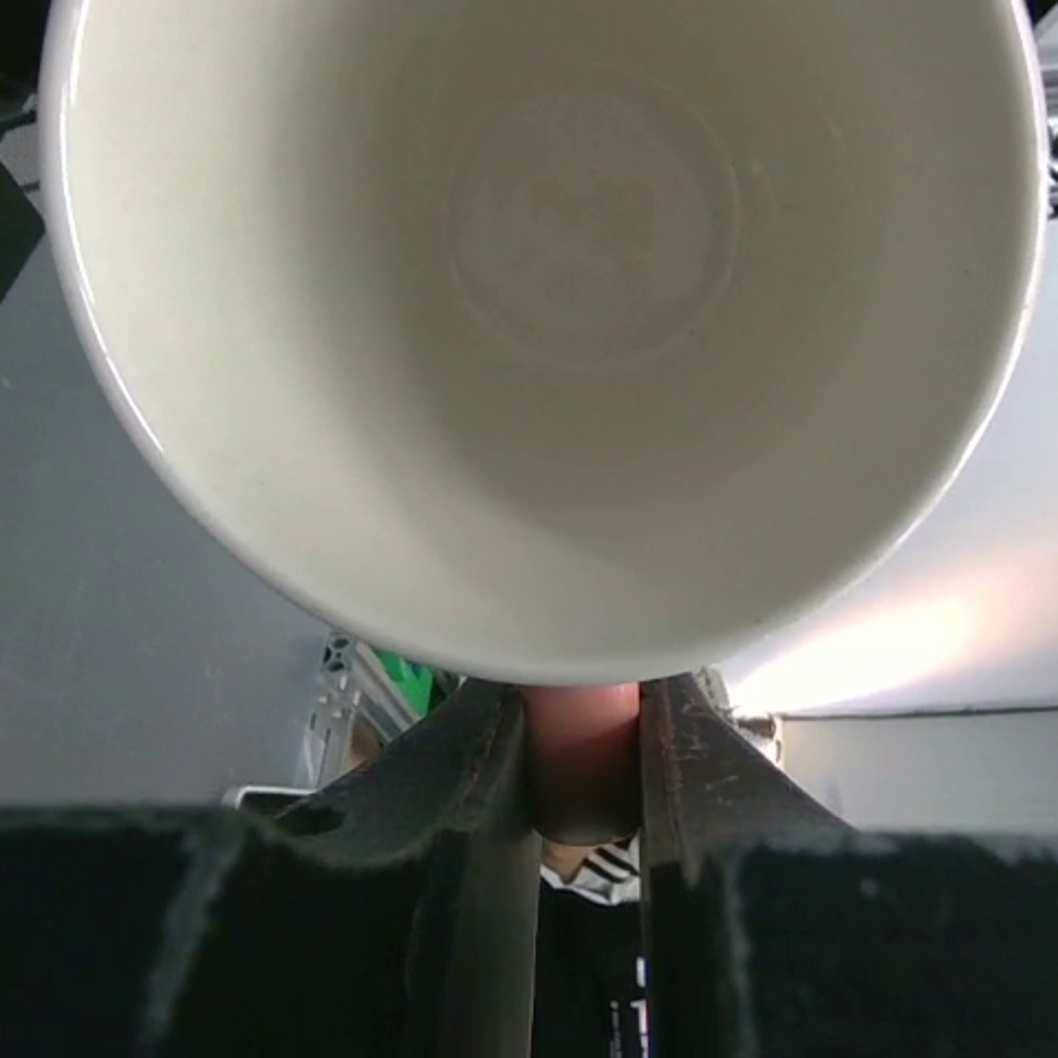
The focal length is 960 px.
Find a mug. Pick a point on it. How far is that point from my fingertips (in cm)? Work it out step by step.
Where the fingertips would meet: pixel (599, 647), depth ≈ 14.9 cm
Mug: pixel (554, 274), depth ≈ 11.7 cm
Forward = object depth − fingertip depth = 11.7 − 14.9 = -3.2 cm
Right of the fingertips ≈ -0.4 cm
Down from the fingertips ≈ -5.0 cm
Total distance = √(forward² + right² + down²) = √((-3.2)² + (-0.4)² + (-5.0)²) = 5.9 cm
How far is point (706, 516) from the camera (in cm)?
9.9
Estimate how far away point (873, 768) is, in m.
2.65
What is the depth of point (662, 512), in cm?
10.1
